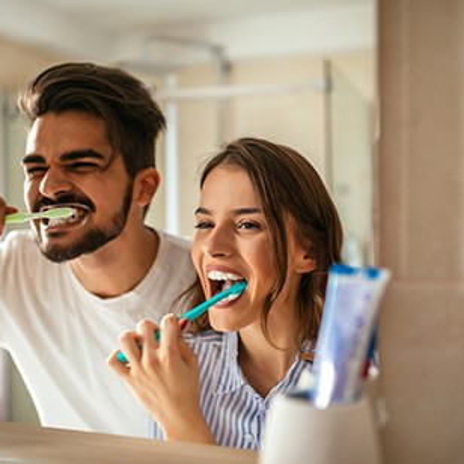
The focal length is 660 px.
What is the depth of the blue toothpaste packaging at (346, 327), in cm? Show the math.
Edge pixels: (351, 265), (325, 408)
Real span ≈ 8.0 cm
Span in the image = √((351 - 325)² + (408 - 265)²) = 145 px
Distance = focal length × real span / span in the image = 660 × 8.0 / 145 = 36.4 cm
